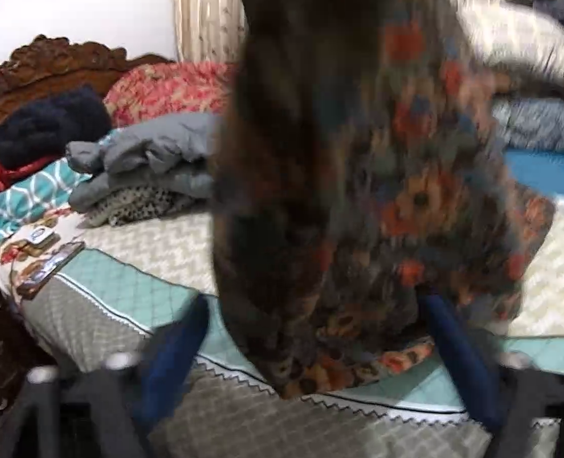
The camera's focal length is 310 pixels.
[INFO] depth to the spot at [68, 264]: 19.6in
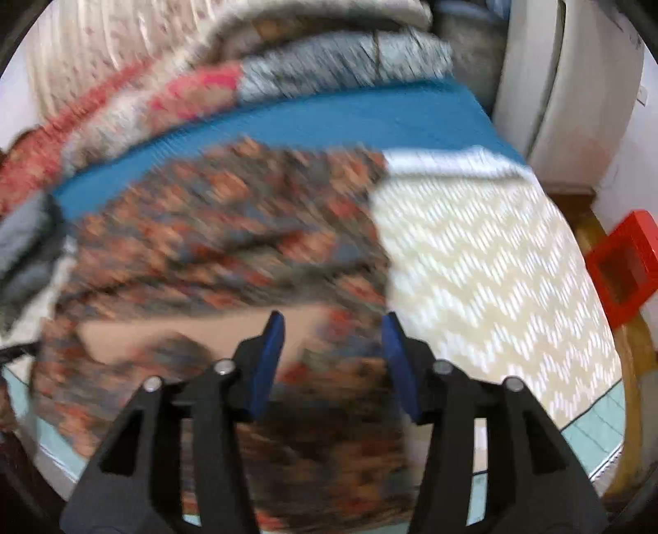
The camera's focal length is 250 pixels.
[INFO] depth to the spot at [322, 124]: 14.2in
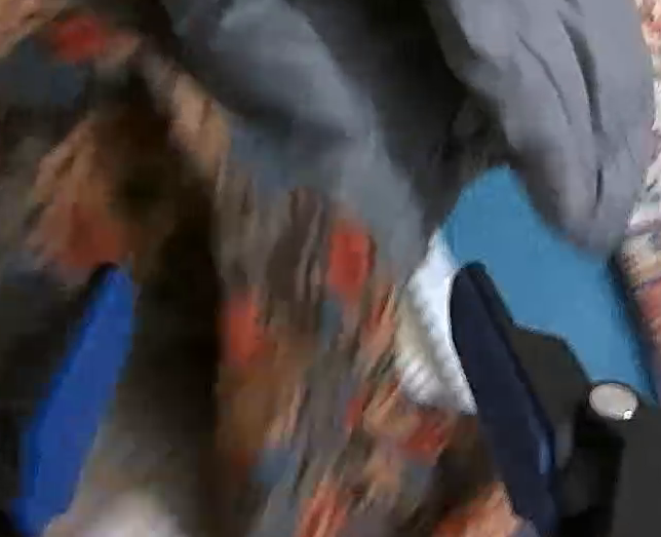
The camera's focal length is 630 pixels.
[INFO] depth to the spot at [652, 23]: 21.0in
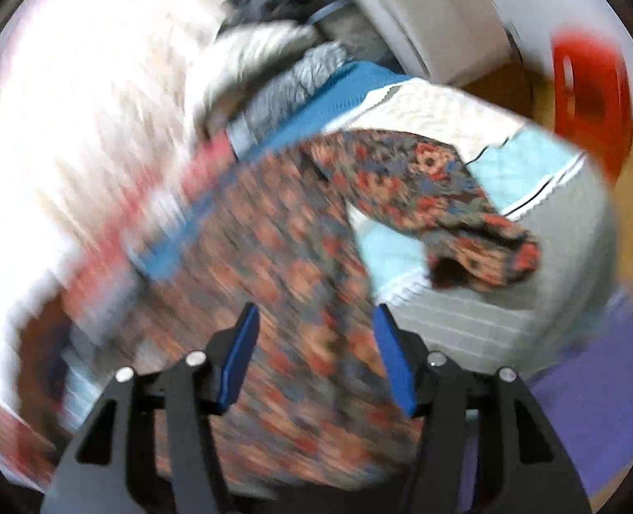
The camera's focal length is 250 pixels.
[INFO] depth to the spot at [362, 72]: 22.9in
